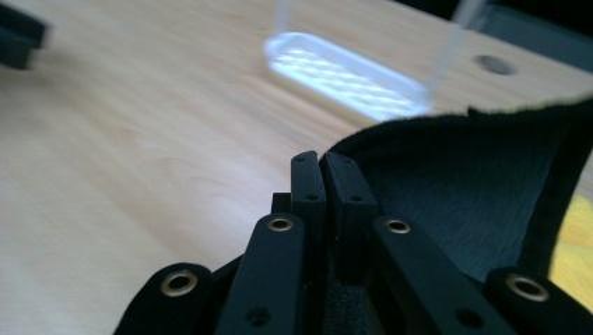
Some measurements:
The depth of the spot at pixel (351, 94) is 28.9 cm.
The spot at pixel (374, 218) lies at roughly 7.8 cm from the camera.
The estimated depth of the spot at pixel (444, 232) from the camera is 20.1 cm.
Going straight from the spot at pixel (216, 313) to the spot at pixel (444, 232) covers 18.2 cm.
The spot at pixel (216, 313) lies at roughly 6.0 cm from the camera.
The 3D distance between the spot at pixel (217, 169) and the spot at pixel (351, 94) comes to 14.7 cm.
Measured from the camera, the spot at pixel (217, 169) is 22.7 cm away.
